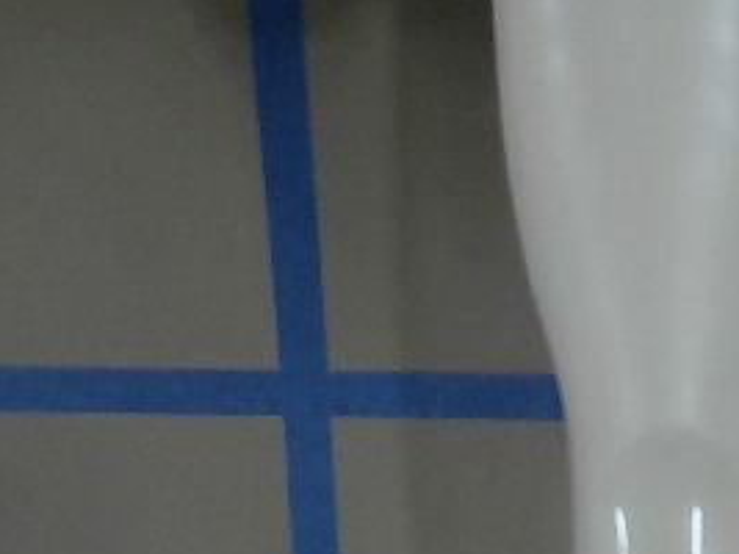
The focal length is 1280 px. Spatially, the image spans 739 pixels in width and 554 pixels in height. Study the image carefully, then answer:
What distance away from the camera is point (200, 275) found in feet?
0.853

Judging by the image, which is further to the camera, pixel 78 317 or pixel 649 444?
pixel 78 317

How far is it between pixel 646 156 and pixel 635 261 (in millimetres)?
11

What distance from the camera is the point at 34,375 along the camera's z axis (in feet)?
0.894

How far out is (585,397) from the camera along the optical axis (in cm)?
13.2

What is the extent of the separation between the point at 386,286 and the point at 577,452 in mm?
123

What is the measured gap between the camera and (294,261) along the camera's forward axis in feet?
0.838

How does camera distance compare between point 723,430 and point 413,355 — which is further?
point 413,355

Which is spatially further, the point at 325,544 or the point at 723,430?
the point at 325,544

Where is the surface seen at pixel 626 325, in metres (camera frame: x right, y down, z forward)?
(0.026, 0.005, 0.128)

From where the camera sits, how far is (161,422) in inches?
10.64

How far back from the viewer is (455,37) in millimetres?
238

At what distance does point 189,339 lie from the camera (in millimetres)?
264

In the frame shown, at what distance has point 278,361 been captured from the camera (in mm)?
262

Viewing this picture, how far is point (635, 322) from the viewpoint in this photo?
0.419 ft

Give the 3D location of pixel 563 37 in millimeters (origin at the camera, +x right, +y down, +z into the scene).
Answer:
(20, -25, 134)

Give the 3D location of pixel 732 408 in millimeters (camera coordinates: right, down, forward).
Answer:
(37, 13, 126)

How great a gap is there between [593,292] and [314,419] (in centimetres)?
14.1

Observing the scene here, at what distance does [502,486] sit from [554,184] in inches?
5.39

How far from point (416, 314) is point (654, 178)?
128 mm

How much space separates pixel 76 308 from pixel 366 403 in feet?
0.197
